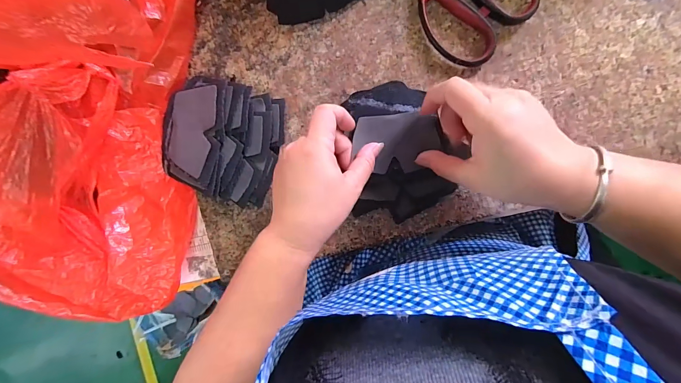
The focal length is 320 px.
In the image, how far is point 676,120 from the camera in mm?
285

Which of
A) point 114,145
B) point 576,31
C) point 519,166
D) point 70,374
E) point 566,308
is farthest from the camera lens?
point 70,374

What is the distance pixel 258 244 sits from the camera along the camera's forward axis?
266 millimetres

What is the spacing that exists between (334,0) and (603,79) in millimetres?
263

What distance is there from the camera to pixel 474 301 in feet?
0.566

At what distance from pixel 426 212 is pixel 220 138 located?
220 millimetres

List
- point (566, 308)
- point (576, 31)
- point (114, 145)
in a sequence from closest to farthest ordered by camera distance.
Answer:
point (566, 308), point (576, 31), point (114, 145)

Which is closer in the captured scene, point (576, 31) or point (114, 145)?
point (576, 31)

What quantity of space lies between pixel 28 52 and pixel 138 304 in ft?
0.871

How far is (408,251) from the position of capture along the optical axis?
37.7 centimetres

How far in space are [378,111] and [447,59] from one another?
8.5 centimetres

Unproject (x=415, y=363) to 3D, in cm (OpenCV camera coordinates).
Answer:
(4.0, 9.2, 16.9)

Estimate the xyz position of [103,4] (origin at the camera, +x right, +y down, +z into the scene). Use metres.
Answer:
(-0.159, -0.126, 0.213)

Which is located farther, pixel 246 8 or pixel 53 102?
pixel 246 8

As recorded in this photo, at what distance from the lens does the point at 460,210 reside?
12.51 inches

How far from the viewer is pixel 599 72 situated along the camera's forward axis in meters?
0.291

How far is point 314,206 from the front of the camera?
9.85 inches

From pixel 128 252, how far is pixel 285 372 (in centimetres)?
23.3

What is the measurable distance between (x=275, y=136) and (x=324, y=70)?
0.086 meters

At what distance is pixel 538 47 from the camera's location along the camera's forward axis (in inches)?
11.68

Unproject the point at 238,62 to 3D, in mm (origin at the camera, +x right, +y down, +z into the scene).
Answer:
(-109, -139, 340)

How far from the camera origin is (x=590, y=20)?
0.948ft

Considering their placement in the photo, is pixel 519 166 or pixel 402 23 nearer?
pixel 519 166
